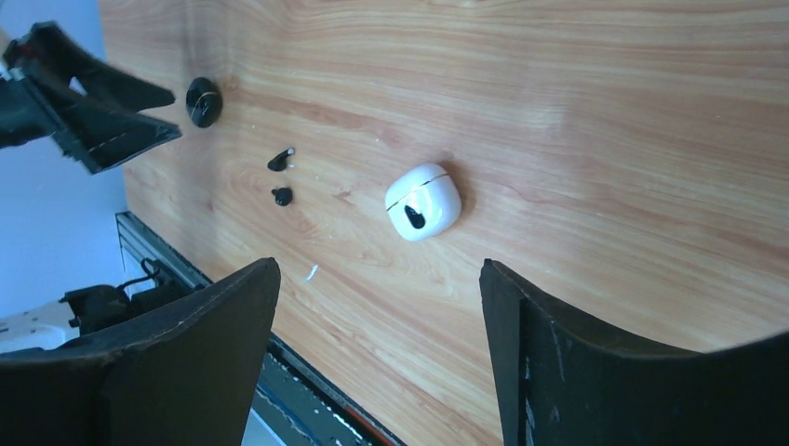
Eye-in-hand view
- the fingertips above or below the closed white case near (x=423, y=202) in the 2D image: Below.
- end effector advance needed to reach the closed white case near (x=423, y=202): 4 inches.
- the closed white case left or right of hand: Right.
